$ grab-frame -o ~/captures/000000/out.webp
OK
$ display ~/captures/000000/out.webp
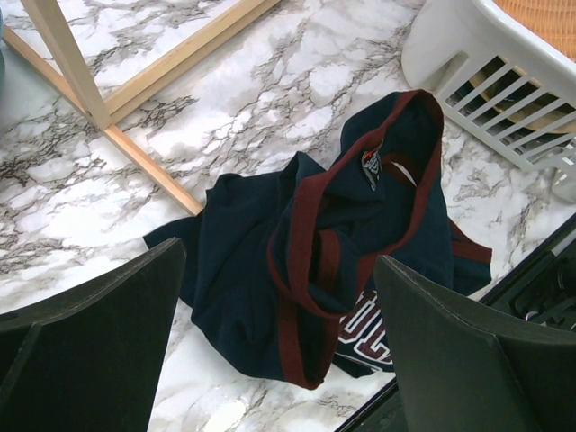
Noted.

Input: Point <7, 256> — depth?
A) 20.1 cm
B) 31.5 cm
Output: B
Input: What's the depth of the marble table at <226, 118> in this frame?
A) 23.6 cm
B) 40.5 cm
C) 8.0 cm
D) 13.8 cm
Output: B
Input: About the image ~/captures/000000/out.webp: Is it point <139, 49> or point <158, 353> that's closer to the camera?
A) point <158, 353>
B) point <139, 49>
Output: A
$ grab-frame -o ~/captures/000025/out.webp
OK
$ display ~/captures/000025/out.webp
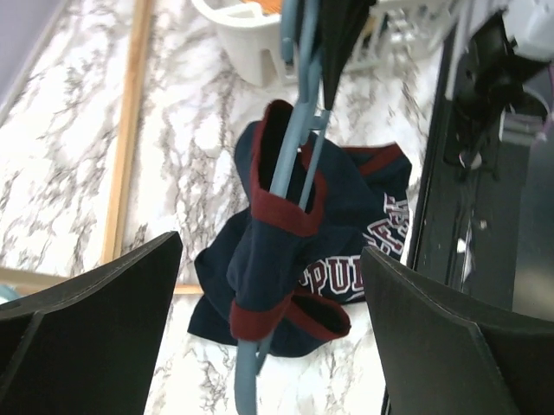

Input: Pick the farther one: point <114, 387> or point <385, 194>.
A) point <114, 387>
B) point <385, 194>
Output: B
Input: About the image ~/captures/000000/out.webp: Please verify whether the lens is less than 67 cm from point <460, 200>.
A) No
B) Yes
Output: B
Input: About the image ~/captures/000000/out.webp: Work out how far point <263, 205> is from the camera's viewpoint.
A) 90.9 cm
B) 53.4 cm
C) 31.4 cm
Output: C
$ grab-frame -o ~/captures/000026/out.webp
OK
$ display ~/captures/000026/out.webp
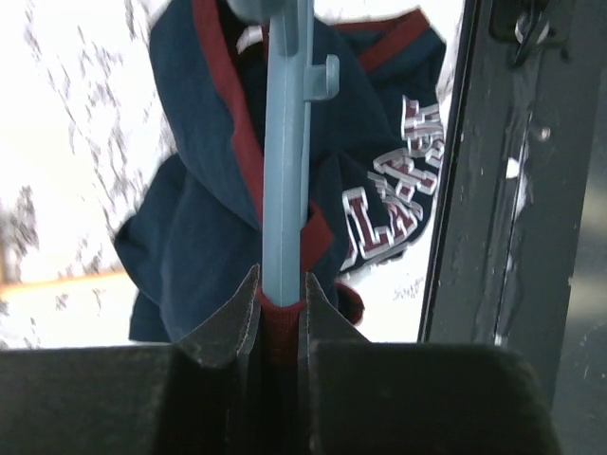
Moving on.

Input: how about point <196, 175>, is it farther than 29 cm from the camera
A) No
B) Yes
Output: A
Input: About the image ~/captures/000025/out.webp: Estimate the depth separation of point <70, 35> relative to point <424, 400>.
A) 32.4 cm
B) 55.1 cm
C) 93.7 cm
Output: B
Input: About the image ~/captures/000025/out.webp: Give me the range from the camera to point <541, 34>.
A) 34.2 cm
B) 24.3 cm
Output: A
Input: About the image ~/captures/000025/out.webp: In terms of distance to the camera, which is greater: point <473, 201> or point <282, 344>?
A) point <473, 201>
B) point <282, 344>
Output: A
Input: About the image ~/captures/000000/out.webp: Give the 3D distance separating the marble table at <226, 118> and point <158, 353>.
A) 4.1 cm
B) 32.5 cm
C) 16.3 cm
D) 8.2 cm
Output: B
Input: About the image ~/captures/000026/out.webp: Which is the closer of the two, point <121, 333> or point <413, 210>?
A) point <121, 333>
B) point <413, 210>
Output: B
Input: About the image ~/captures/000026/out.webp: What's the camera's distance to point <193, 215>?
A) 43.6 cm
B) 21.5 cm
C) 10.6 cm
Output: B
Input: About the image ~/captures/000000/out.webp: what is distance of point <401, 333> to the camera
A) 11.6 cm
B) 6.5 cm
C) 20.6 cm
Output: A
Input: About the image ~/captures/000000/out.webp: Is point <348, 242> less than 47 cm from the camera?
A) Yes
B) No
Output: A
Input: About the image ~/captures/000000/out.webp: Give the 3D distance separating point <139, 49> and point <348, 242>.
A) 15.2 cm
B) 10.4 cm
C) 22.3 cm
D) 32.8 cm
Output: D
